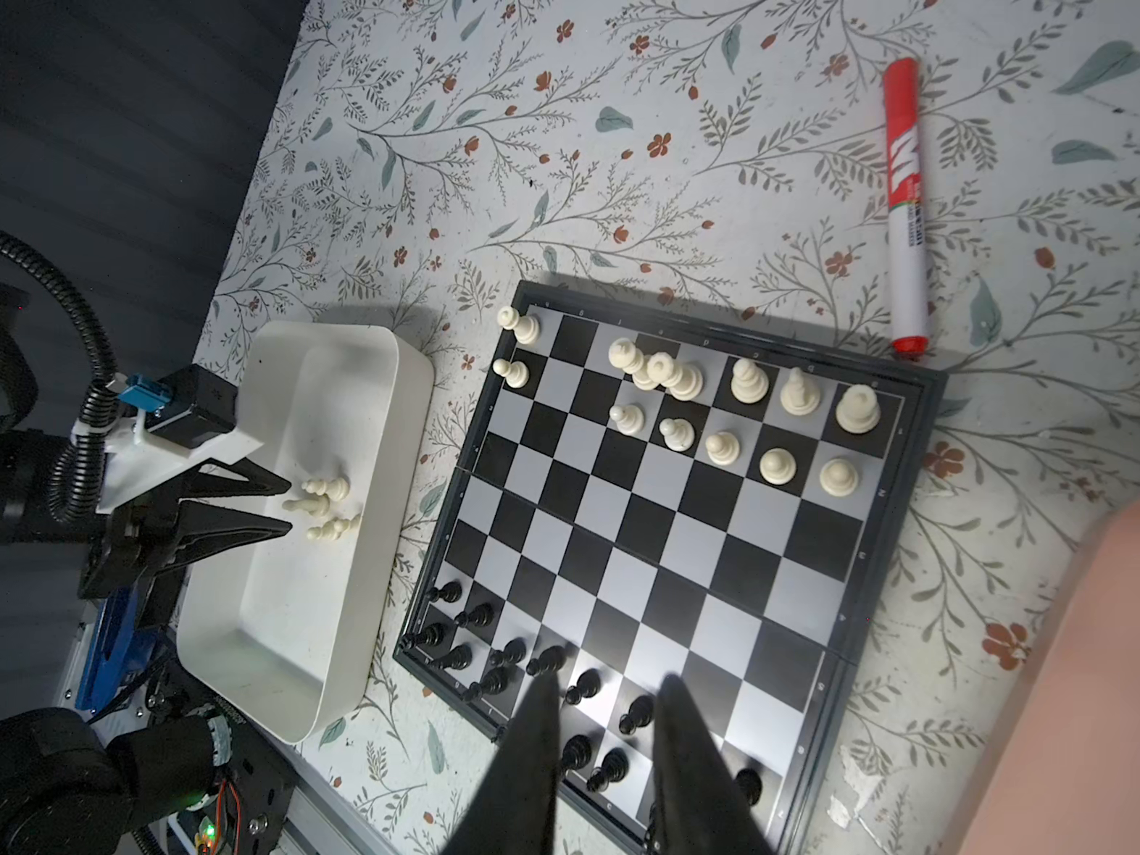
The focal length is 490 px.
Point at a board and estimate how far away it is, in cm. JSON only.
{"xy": [640, 556], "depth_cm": 25.9}
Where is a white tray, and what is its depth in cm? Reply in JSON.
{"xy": [282, 602], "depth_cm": 40.6}
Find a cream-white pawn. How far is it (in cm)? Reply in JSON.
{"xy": [775, 466], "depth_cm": 22.9}
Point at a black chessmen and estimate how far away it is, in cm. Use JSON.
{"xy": [635, 719], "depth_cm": 23.5}
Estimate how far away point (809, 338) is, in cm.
26.0
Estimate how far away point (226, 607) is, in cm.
42.1
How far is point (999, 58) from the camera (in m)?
0.243
